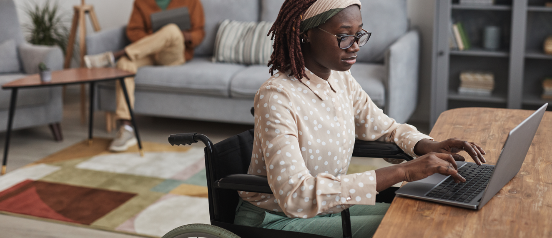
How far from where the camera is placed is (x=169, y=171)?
9.02ft

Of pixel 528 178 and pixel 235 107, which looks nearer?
pixel 528 178

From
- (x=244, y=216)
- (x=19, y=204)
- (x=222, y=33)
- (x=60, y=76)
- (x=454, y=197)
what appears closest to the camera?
(x=454, y=197)

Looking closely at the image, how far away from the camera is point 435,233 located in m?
0.75

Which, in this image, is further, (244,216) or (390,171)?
(244,216)

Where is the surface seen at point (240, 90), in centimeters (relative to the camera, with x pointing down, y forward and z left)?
(-18, 308, 23)

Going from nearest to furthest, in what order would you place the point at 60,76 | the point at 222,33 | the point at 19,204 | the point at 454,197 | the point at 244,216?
the point at 454,197 < the point at 244,216 < the point at 19,204 < the point at 60,76 < the point at 222,33

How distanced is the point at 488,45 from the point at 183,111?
84.1 inches

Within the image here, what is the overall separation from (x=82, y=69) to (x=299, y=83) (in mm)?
2484

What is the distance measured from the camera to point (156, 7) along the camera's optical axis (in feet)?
12.0

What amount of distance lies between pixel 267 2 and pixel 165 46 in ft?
2.71

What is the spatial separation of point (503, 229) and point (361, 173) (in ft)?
0.89

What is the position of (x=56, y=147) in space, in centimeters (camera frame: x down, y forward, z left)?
(19, 323, 148)

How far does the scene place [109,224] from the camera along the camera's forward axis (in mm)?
2123

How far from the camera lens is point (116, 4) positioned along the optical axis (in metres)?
4.34

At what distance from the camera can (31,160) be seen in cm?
297

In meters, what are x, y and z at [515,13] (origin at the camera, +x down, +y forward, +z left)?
(-0.67, 3.05, -1.52)

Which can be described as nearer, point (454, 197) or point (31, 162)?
point (454, 197)

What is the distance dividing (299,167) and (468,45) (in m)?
2.78

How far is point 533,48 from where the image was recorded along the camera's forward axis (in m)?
3.30

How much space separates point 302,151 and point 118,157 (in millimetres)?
2211

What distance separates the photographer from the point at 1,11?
11.7 feet

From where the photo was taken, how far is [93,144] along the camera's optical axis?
10.8 ft
